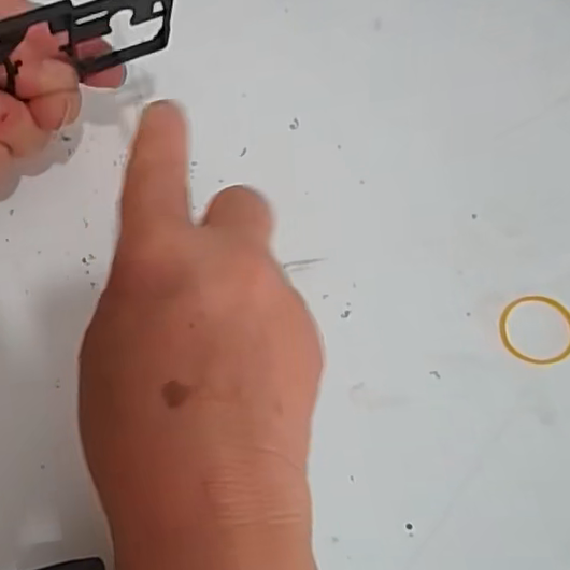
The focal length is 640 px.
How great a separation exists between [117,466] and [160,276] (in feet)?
0.170

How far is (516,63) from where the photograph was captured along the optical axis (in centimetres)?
33.6

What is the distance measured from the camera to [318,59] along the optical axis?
0.319 metres

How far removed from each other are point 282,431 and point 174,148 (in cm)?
9.4

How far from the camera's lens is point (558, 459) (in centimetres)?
26.7

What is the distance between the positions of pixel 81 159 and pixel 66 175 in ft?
0.035

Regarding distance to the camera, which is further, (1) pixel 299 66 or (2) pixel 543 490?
(1) pixel 299 66

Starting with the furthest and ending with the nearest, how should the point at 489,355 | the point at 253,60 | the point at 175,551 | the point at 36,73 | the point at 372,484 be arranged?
the point at 253,60
the point at 489,355
the point at 372,484
the point at 36,73
the point at 175,551

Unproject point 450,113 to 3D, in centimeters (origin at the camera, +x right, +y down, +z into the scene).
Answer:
(7.0, -7.5, 31.8)

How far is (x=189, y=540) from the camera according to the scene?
0.505 ft

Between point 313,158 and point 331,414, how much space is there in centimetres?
11.4

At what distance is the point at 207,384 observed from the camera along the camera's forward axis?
166mm

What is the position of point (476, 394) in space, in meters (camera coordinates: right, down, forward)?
(0.073, 0.045, 0.272)

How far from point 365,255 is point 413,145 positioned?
0.187 ft

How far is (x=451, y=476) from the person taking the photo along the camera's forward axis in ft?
0.844

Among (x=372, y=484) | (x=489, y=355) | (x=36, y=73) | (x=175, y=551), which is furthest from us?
(x=489, y=355)

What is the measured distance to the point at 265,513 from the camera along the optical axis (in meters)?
0.164

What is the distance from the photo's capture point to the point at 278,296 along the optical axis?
0.187 meters

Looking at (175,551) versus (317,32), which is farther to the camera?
(317,32)

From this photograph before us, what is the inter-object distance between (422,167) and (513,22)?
9.5 cm

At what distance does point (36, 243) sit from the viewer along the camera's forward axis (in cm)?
26.2

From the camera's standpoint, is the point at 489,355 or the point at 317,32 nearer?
the point at 489,355

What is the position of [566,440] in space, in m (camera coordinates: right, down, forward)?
(0.105, 0.062, 0.270)
